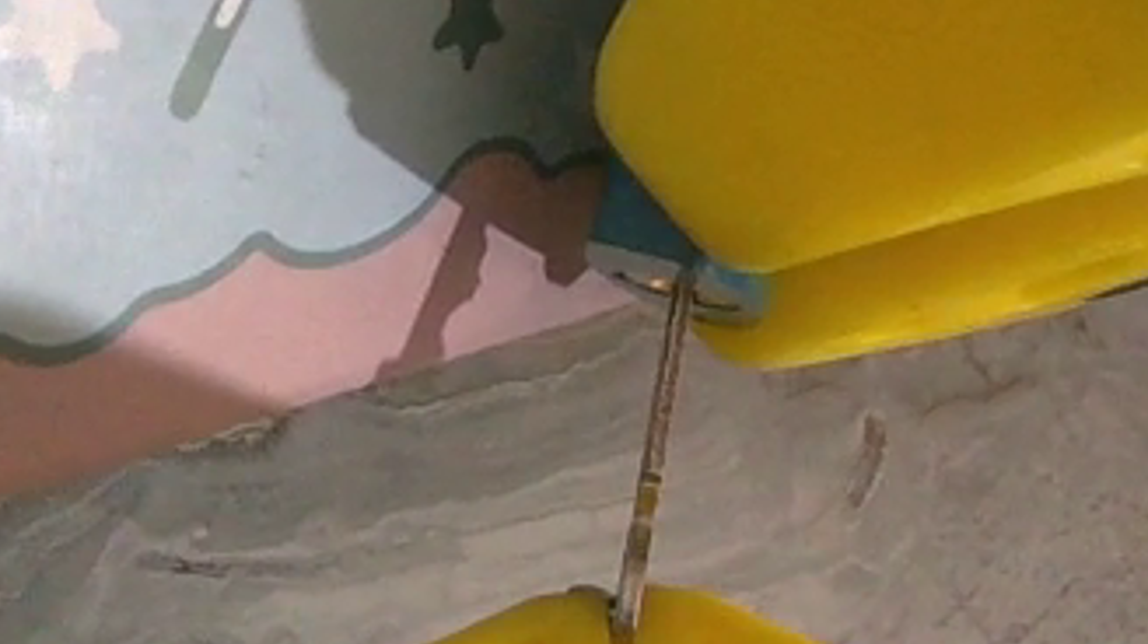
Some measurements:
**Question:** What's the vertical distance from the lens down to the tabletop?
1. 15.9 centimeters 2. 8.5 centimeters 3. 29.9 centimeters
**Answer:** 1

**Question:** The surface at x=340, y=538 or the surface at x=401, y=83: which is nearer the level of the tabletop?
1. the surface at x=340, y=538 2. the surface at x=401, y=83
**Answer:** 1

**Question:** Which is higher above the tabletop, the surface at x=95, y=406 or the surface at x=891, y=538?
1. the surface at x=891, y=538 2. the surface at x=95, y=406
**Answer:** 2

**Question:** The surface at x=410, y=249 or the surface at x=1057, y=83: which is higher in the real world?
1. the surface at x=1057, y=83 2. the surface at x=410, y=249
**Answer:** 1

